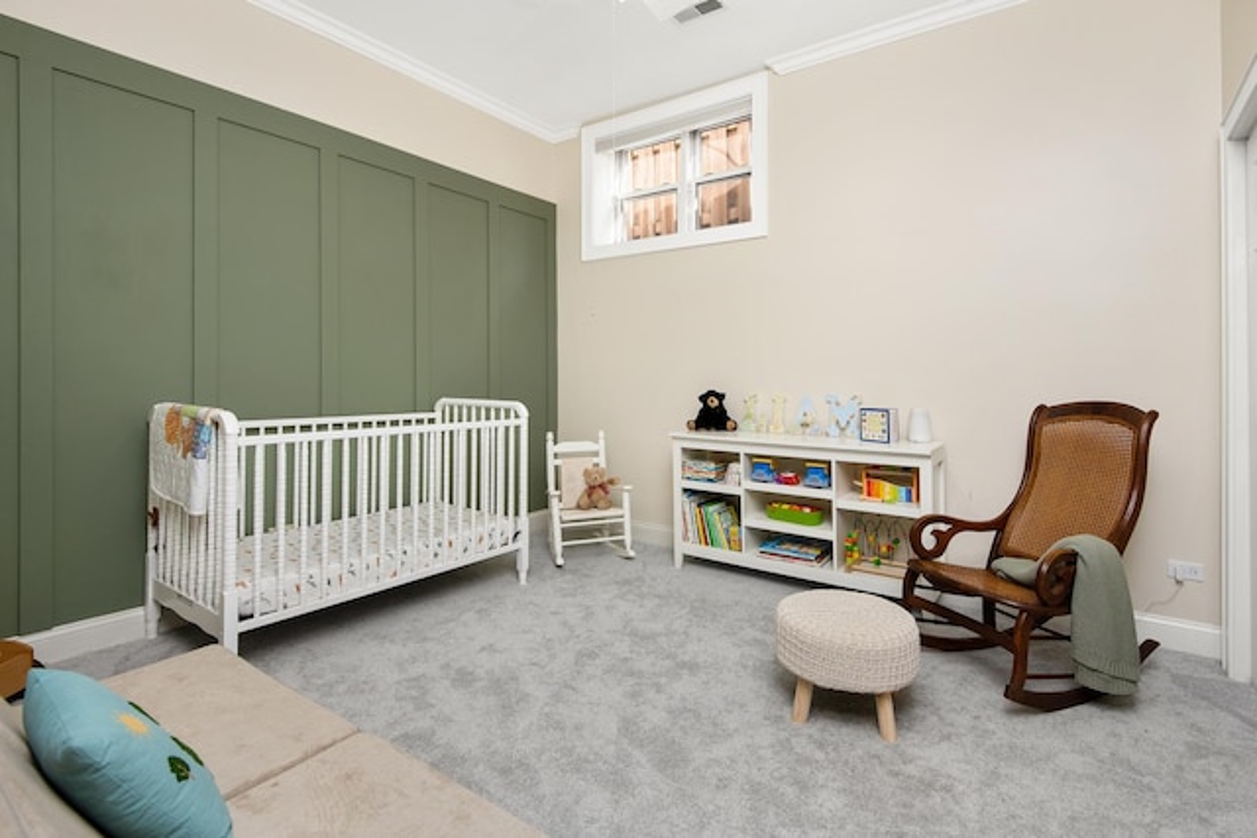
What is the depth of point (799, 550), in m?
3.162
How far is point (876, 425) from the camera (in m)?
2.943
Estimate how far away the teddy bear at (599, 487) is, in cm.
366.6
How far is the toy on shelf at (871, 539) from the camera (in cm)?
308.2
